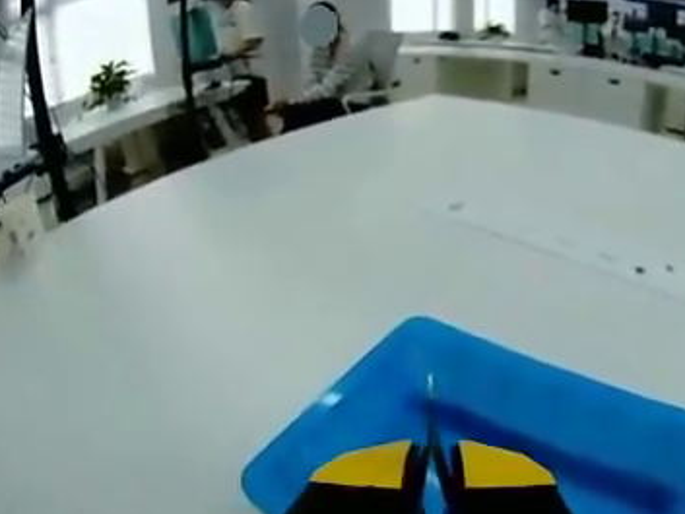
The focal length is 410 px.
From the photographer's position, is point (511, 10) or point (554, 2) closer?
point (554, 2)

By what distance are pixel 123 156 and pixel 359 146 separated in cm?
266.0

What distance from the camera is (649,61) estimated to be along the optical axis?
136.09 inches

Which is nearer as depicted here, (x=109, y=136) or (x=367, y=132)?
(x=367, y=132)

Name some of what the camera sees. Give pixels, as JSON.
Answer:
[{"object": "tweezers", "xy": [429, 427]}]

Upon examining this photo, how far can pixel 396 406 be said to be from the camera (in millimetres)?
204

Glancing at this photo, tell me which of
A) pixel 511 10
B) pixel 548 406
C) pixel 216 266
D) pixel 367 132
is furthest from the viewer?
pixel 511 10

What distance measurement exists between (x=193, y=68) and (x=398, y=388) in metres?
1.79

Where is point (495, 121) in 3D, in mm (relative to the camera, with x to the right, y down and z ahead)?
(294, -270, 735)

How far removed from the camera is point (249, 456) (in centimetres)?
20.1

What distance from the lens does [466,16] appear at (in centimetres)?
510.0

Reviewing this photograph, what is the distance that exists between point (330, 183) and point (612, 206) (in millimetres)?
343

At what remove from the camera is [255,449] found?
20.5 cm

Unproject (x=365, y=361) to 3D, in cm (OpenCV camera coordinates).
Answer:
(1.0, 4.9, 18.7)

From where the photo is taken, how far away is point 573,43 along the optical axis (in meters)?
4.11

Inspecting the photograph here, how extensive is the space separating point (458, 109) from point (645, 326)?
0.73 meters

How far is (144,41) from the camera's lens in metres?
3.64

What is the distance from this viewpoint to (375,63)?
211.8 centimetres
